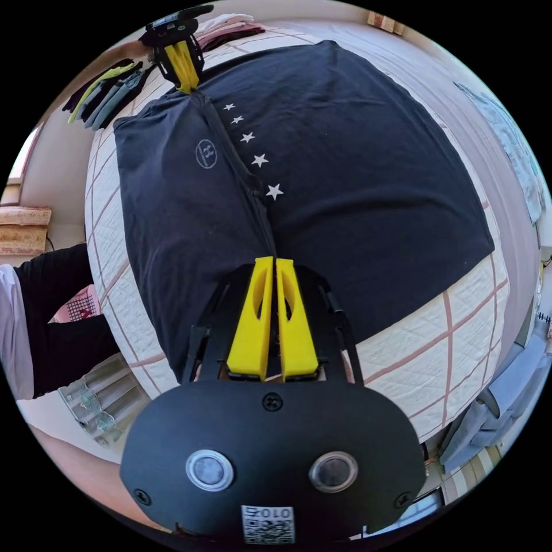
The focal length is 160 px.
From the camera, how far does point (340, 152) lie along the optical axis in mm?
138

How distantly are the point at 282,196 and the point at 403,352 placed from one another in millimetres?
242

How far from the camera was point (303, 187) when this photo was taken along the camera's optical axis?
150mm

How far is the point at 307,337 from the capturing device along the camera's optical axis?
7.1 centimetres

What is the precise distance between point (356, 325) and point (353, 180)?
6.22 inches

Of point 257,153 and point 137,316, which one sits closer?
point 257,153

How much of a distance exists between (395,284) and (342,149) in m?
0.165

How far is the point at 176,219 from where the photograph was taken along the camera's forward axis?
6.85 inches

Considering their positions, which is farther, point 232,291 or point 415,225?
point 415,225

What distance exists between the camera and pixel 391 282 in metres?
0.149

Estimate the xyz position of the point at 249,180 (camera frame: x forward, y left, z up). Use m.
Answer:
(0.157, 0.031, 0.111)

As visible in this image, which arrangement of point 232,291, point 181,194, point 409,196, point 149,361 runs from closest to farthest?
point 232,291
point 409,196
point 181,194
point 149,361

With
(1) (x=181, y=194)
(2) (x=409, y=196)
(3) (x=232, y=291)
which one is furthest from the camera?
(1) (x=181, y=194)

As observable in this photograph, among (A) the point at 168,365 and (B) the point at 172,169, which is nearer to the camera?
(B) the point at 172,169

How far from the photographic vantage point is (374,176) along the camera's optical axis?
13.6 cm

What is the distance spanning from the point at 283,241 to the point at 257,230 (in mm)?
30

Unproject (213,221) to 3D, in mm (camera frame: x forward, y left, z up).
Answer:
(168, 73, 68)

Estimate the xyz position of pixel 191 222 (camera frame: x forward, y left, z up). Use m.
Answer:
(0.171, 0.104, 0.071)

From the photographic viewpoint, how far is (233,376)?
2.33 inches

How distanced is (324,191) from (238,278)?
0.125 metres

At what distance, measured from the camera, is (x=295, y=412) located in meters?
0.042

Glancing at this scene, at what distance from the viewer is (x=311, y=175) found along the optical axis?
147mm

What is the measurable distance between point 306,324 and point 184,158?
9.75 inches
